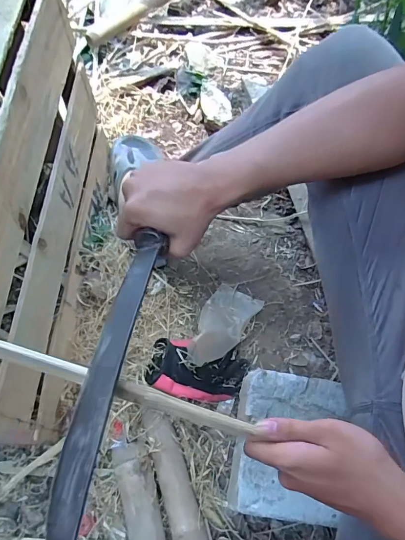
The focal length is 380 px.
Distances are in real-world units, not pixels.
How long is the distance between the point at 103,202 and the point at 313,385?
0.525 meters

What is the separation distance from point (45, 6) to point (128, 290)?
43.1 cm

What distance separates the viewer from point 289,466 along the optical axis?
0.288 metres

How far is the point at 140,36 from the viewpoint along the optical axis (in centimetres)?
106.2

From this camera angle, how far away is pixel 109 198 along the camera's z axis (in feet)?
2.613

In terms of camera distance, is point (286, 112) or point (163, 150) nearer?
point (286, 112)

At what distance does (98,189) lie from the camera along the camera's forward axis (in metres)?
0.770

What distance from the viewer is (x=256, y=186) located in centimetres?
39.7

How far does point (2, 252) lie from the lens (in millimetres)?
449

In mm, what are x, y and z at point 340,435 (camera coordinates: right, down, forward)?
(111, 134, 282)

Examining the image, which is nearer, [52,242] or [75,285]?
[52,242]

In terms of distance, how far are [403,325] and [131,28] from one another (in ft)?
3.376

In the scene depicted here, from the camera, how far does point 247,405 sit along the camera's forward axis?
0.512 m

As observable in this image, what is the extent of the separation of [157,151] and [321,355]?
55.7 cm

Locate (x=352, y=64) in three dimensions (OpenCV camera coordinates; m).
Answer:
(0.178, -0.236, 0.473)

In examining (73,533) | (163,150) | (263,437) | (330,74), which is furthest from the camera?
(163,150)

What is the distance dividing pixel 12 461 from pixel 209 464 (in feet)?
1.055

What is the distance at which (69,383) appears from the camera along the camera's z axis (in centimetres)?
61.8

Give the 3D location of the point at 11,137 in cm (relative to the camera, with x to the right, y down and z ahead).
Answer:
(-21.7, -14.6, 47.2)

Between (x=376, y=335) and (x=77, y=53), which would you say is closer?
(x=376, y=335)

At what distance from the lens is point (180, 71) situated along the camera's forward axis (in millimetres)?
1007

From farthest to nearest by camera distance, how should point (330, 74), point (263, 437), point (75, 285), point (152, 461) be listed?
1. point (75, 285)
2. point (152, 461)
3. point (330, 74)
4. point (263, 437)

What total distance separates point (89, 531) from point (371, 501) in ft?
1.562
